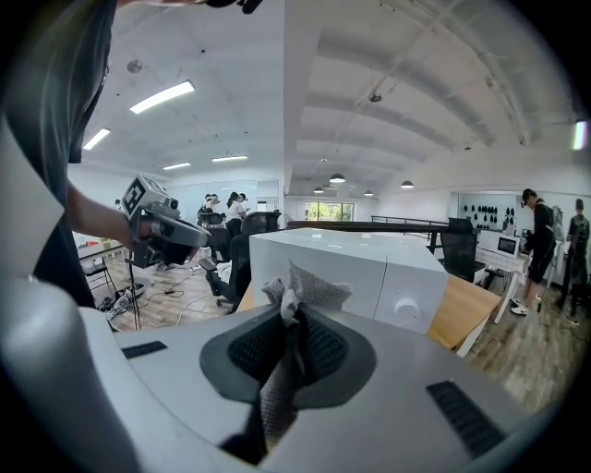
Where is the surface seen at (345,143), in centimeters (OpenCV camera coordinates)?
(178.5, -322.4, 424.4)

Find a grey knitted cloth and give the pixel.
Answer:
(301,288)

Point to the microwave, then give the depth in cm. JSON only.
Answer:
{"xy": [369, 268], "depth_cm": 21.8}

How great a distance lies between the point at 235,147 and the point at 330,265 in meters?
5.86

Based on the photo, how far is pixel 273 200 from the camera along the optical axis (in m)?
5.75

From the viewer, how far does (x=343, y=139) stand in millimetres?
3995

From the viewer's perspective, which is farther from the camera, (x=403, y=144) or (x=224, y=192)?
(x=224, y=192)

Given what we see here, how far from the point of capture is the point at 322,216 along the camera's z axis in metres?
6.33

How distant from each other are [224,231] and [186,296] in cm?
110.4

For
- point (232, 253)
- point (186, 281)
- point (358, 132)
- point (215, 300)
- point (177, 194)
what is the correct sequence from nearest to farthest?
point (232, 253) → point (215, 300) → point (186, 281) → point (358, 132) → point (177, 194)

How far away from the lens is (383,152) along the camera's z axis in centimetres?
437.9

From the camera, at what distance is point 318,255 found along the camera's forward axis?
279 mm

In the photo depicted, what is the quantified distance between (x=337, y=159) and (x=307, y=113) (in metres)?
2.79

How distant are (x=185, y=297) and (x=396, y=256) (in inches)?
91.75

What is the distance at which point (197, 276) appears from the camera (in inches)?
85.56

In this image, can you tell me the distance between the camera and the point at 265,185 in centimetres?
546.6

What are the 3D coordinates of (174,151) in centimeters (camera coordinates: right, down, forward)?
(-472.5, -330.6, 403.3)

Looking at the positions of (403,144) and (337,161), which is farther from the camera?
(337,161)

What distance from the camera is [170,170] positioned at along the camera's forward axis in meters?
4.70
